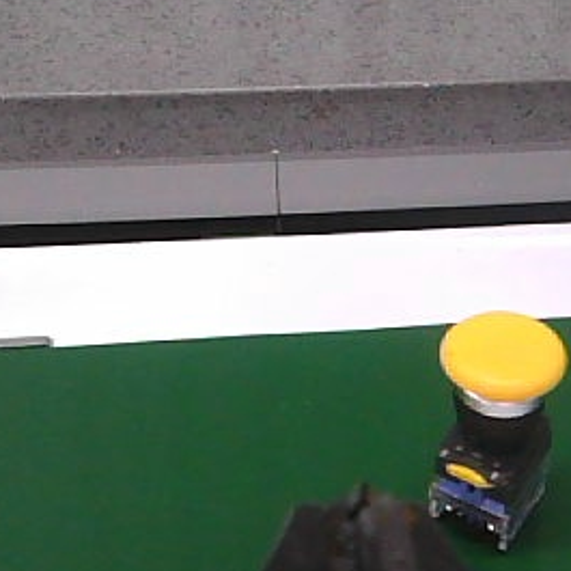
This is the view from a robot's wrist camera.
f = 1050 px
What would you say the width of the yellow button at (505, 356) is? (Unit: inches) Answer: Around 1.5 inches
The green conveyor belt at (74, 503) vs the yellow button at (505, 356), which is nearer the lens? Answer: The yellow button
